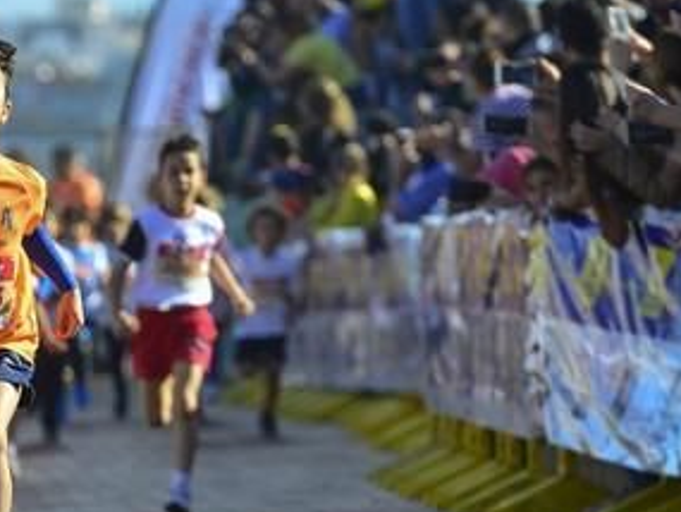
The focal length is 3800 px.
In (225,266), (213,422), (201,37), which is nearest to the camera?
(225,266)

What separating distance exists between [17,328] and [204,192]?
881 cm

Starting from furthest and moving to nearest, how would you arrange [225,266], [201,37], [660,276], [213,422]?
[201,37] > [213,422] > [225,266] > [660,276]

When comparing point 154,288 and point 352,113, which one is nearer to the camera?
point 154,288

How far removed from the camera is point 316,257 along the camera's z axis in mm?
28287

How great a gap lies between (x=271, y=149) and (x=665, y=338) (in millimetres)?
15101

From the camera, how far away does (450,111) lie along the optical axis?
22514 millimetres

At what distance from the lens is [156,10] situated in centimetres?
4088

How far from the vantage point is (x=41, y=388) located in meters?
26.2

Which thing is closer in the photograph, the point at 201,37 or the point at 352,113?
the point at 352,113

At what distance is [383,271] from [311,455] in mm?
1831

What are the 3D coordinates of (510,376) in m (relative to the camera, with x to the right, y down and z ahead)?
(0.85, 0.60, 19.06)

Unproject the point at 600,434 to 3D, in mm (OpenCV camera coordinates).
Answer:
(1169, 799, 17157)

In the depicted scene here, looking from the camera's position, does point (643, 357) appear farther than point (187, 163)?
No

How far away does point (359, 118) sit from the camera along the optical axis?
31186mm

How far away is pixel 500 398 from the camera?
63.3 feet

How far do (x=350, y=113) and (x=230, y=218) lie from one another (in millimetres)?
6213

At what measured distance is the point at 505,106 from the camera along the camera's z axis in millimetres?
17846

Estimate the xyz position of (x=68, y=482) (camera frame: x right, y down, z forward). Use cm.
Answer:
(-158, 131, 2202)

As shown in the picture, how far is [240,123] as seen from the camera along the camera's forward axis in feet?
116

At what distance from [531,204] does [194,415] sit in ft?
6.40

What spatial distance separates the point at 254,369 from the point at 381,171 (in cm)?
211

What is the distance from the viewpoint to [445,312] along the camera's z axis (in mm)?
21347
